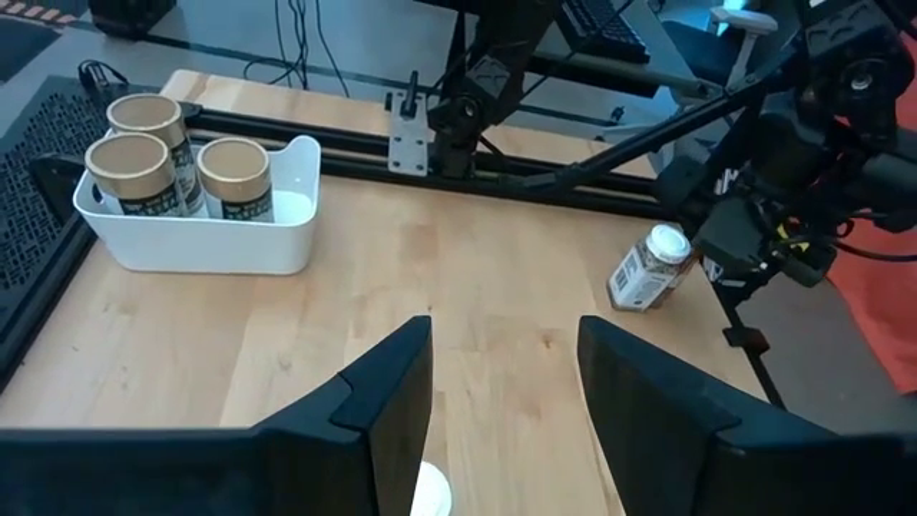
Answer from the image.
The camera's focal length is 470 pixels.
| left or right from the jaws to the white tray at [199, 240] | Left. |
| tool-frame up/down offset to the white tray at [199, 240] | 6.8 cm down. |
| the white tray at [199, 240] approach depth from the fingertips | 30.1 cm. |
